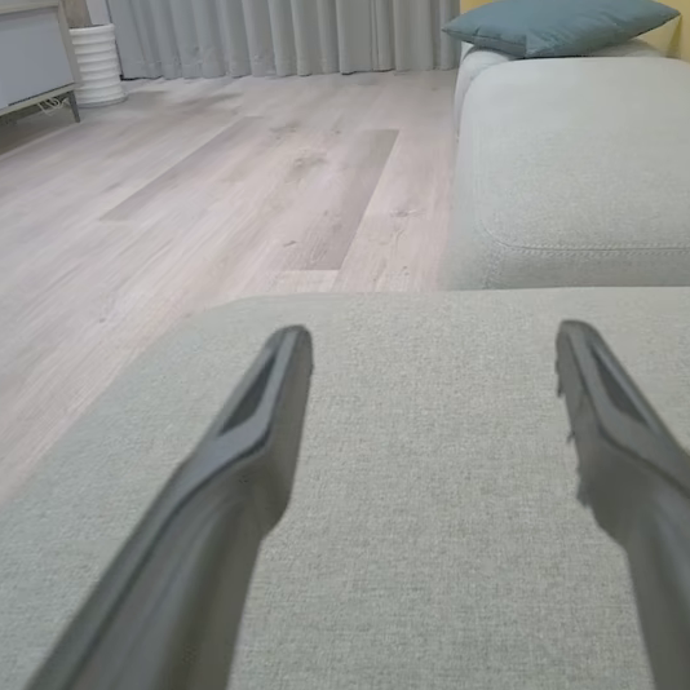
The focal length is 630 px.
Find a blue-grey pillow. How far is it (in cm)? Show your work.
Pixel: (570, 20)
Edge pixels: (448, 34), (674, 9)
Size in the image = √((674 - 448)² + (34 - 9)²) = 227 px
Real size ≈ 62.6 cm
Distance from the camera = focal length × real size / size in the image = 630 × 62.6 / 227 = 173.7 cm
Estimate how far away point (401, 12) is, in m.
3.561
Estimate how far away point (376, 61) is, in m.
3.695
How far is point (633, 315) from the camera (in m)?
0.431
